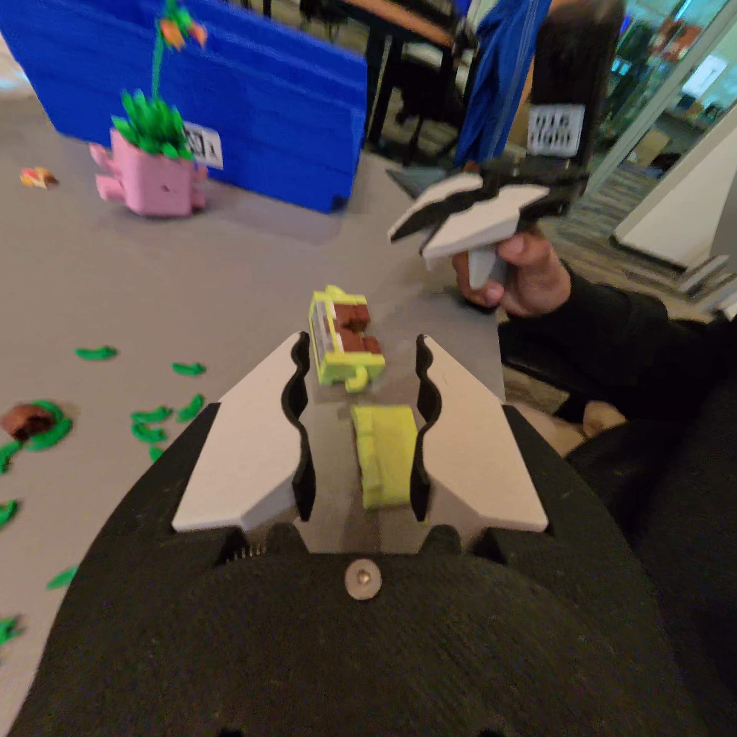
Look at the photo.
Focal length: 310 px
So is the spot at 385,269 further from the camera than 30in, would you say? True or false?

false

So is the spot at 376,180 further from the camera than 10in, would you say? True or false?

true

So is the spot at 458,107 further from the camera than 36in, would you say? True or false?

true

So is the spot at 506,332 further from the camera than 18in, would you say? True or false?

false

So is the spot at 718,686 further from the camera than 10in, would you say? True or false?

false

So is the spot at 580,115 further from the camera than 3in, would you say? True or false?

true

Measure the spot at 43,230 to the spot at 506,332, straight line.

16.9in

